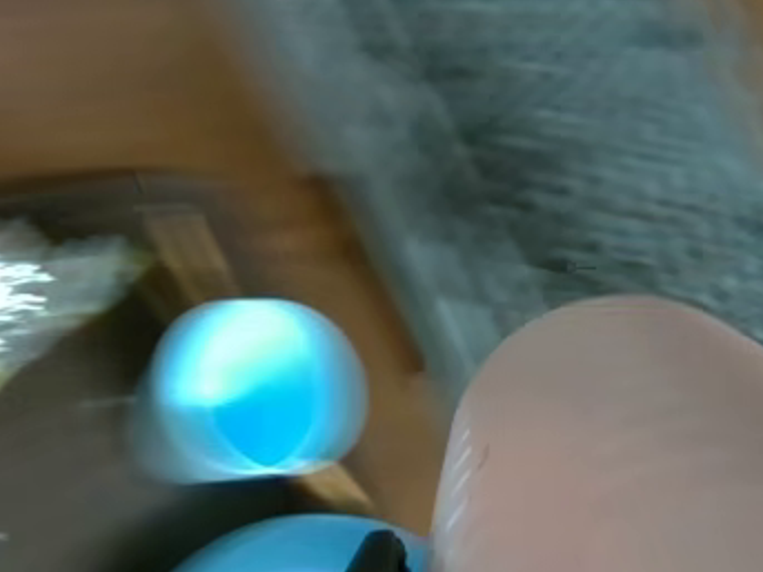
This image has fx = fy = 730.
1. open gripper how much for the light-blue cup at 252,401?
approx. 7.6 cm
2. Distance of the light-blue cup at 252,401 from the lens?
approx. 33.5 cm
